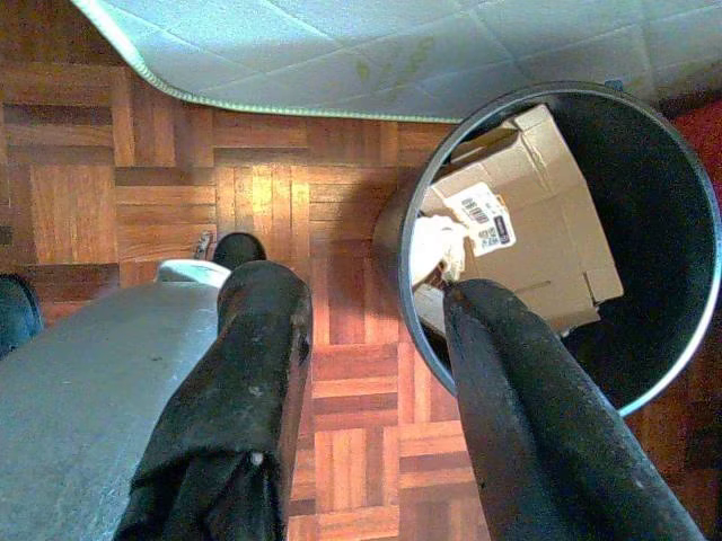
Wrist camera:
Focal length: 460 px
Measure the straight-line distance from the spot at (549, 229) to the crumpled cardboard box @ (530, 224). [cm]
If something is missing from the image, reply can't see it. Around 1.9 cm, point to point.
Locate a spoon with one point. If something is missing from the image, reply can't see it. can't see it
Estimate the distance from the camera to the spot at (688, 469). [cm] About 76.1 cm from the camera.
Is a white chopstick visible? No.
